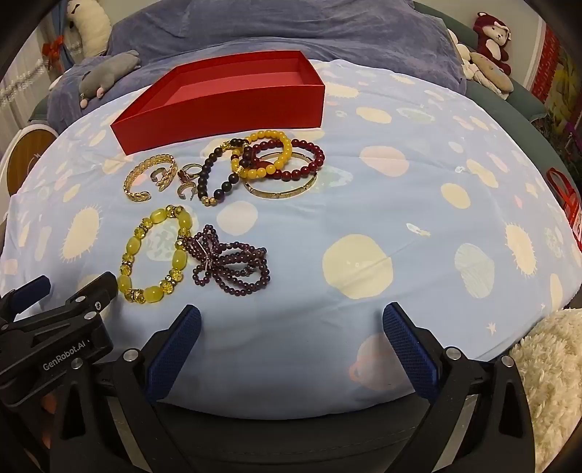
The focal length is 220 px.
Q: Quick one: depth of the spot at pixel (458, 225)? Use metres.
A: around 0.154 m
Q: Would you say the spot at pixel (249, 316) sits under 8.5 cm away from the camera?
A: no
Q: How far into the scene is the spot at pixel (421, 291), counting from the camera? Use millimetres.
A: around 126 mm
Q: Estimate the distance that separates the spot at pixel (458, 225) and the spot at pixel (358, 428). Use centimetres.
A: around 17.0 cm
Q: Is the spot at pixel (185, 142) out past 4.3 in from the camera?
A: yes
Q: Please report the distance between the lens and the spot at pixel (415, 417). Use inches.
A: around 3.5 in
